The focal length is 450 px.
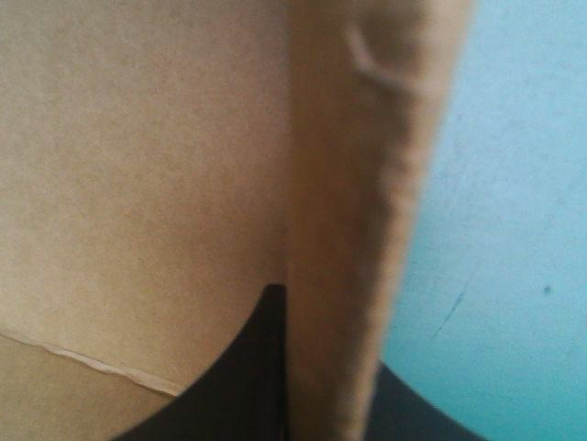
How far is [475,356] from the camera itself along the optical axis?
20.6cm

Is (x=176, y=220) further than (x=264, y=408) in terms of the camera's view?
Yes

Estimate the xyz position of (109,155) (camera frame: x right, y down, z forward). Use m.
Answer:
(-0.087, -0.021, 0.218)

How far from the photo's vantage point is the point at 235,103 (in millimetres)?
208

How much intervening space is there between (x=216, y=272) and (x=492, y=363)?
0.13 metres

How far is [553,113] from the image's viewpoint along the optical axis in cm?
19.4

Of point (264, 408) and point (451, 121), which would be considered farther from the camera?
point (451, 121)

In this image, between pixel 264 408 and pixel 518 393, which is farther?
pixel 518 393

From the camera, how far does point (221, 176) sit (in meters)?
0.21

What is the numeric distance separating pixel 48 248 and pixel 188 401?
18.9 cm

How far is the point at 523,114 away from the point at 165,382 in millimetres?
208

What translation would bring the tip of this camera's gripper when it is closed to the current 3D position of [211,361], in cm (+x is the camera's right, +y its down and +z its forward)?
(-4.1, 4.6, 9.8)

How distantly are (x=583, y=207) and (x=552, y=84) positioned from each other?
0.05 metres

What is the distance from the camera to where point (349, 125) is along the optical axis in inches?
7.80

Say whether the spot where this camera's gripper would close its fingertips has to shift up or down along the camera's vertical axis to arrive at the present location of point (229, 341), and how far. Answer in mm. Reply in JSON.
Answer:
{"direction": "down", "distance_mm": 36}

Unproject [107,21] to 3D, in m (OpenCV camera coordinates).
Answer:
(-0.086, -0.082, 0.212)

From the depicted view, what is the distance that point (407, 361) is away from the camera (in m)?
0.21

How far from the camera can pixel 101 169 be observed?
0.22 metres

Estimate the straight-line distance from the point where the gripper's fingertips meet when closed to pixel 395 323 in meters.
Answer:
0.10

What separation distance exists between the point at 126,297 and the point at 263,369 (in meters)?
0.17

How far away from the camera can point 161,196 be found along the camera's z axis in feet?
0.71

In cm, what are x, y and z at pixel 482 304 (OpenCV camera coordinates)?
(8.5, 4.7, 20.3)

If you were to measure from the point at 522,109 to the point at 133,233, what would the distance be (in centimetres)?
18.5

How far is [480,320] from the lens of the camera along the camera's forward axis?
8.04 inches

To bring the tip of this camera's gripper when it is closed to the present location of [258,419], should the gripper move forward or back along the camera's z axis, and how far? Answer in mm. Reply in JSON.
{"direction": "back", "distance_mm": 59}
